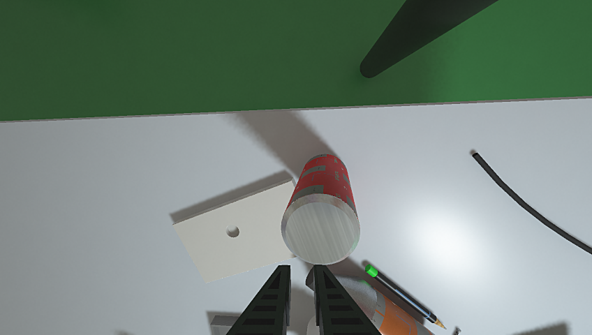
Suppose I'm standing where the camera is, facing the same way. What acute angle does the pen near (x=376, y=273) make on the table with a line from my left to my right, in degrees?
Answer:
around 38 deg
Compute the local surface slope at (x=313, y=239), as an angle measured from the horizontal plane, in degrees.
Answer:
around 0 deg
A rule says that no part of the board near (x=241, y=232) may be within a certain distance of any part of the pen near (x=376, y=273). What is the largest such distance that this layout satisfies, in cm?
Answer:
around 6.2cm
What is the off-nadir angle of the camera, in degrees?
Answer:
around 17 deg
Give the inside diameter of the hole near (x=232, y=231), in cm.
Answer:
around 1.8cm
